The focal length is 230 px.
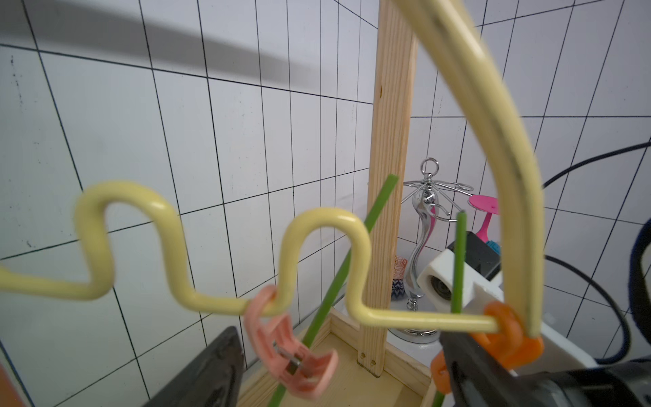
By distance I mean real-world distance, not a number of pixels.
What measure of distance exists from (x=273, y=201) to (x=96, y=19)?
10.72 inches

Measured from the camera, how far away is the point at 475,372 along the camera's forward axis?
7.1 centimetres

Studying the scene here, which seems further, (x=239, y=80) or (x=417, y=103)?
(x=417, y=103)

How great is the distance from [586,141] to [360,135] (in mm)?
433

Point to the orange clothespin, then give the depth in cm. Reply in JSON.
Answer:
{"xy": [503, 330], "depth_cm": 8.2}

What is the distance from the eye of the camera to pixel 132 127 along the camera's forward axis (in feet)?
0.79

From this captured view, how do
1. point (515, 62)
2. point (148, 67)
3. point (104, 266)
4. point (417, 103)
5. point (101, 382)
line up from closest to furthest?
point (104, 266), point (148, 67), point (101, 382), point (515, 62), point (417, 103)

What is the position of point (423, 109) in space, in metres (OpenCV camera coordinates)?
(0.220, -0.224, 0.576)

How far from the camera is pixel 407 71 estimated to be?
257 mm

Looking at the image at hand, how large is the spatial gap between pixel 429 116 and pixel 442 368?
1.854 feet

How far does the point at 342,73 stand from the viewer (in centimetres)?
47.9

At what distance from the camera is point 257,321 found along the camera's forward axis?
8.2cm

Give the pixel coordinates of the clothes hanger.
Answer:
[506,148]

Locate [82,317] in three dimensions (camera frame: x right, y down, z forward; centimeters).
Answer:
(-26.7, 11.1, 24.0)

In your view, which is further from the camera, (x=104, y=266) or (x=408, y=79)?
(x=408, y=79)

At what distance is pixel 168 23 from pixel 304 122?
8.72 inches

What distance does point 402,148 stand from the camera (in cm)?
28.3

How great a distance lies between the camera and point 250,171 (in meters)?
0.36

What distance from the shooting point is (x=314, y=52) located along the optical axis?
0.41 m
